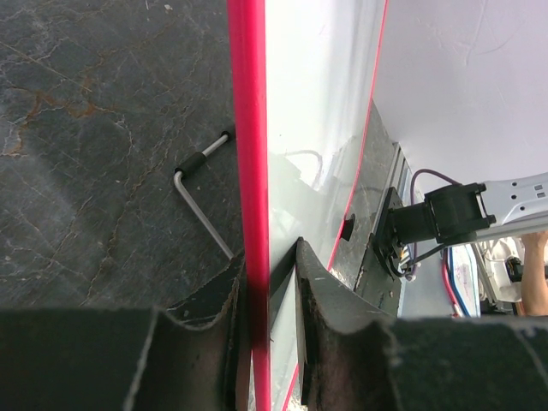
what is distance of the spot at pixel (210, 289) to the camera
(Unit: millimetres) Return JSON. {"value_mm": 92}
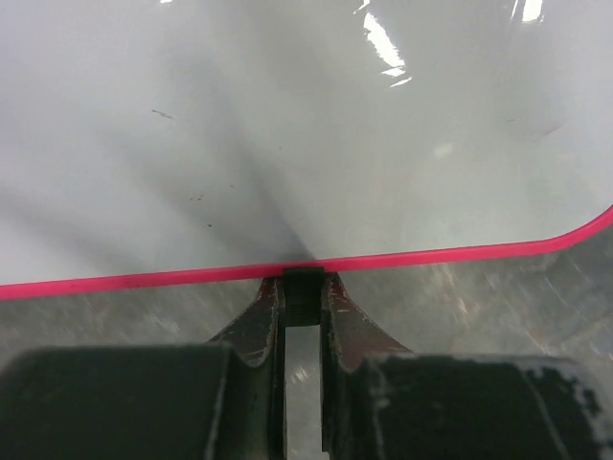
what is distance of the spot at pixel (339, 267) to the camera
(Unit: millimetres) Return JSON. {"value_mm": 151}
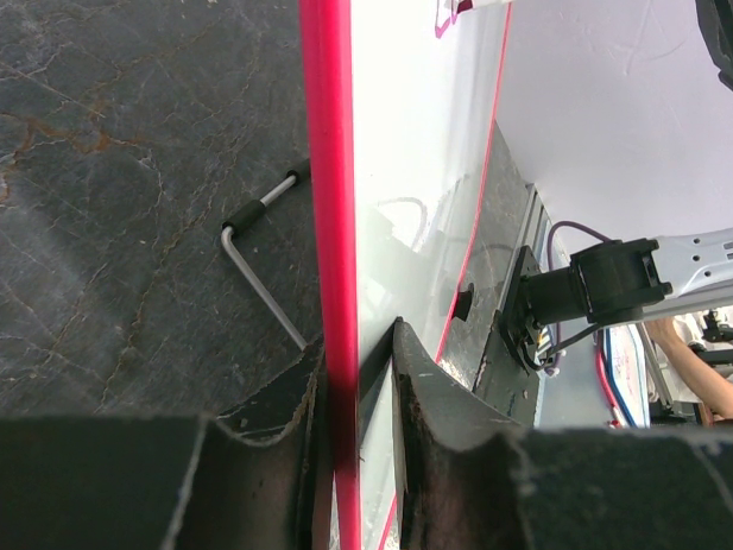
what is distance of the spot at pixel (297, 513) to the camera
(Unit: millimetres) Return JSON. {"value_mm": 72}
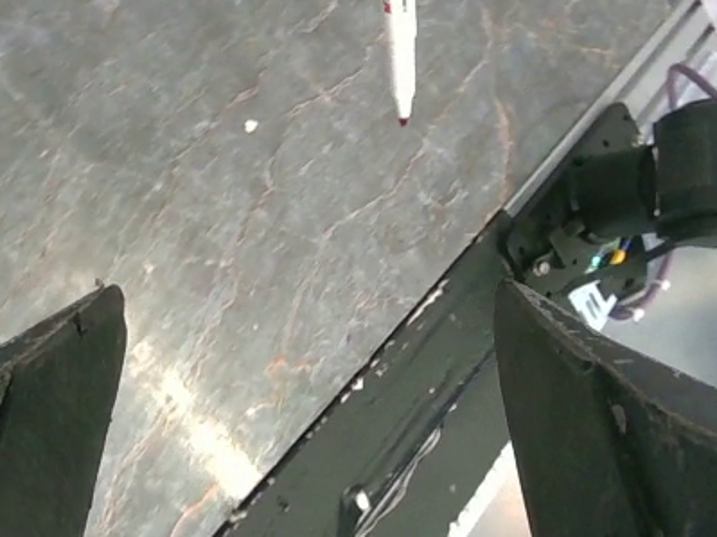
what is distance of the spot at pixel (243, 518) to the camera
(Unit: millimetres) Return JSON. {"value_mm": 365}
